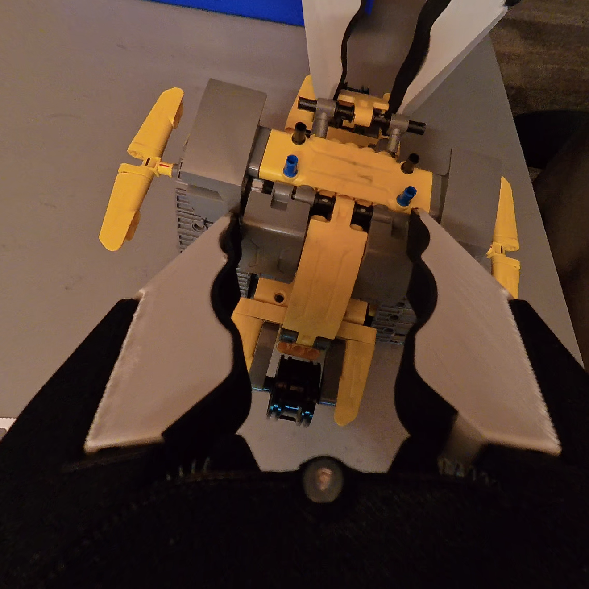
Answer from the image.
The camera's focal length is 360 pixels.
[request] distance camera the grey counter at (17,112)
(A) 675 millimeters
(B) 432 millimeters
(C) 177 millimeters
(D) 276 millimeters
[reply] D
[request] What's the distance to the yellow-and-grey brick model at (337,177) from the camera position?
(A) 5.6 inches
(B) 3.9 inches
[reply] A
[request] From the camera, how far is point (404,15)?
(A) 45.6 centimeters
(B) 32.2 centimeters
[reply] B
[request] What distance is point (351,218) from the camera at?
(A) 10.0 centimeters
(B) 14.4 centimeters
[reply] B
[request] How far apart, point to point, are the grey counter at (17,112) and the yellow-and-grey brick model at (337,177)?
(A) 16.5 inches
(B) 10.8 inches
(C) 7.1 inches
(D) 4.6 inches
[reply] B
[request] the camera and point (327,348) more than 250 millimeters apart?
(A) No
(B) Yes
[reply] A
